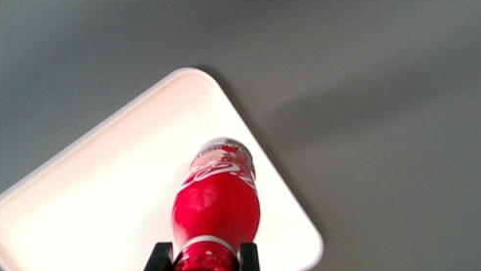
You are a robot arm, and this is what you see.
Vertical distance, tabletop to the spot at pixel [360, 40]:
0.0 inches
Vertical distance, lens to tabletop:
15.4 inches
